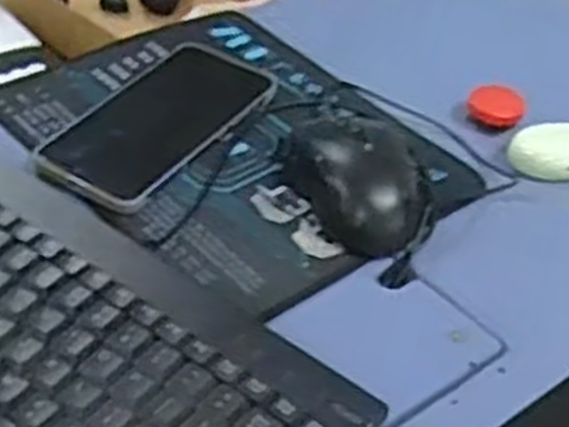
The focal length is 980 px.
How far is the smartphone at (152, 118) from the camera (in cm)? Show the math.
Edges: (73, 190), (249, 64)
Real span parallel to the image plane: about 13.1 cm
Span in the image = sqrt((249 - 73)^2 + (190 - 64)^2) = 216 px
Depth = focal length * real span / span in the image = 980 * 13.1 / 216 = 59.4 cm
